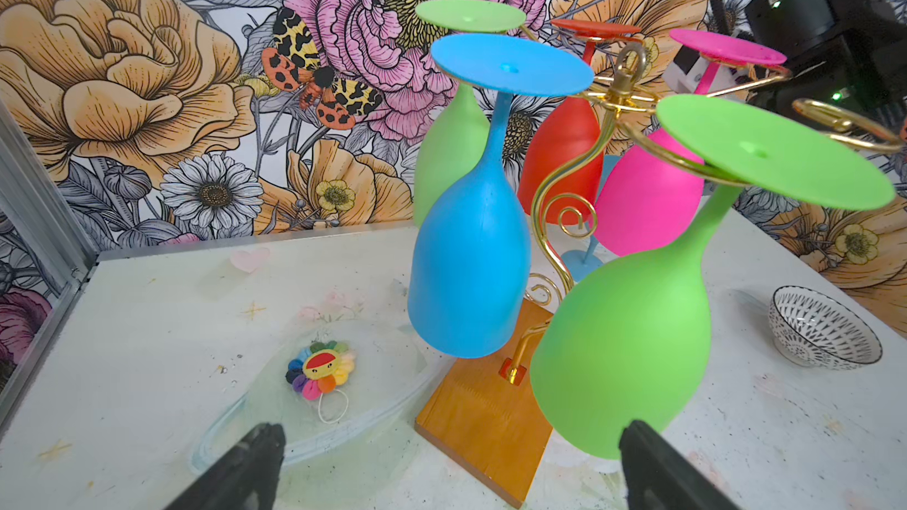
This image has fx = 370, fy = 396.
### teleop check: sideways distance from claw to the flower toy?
The side-to-side move that centers the gripper on the flower toy is 5.4 inches left.

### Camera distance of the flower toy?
Looking through the camera, the flower toy is about 15.8 inches away.

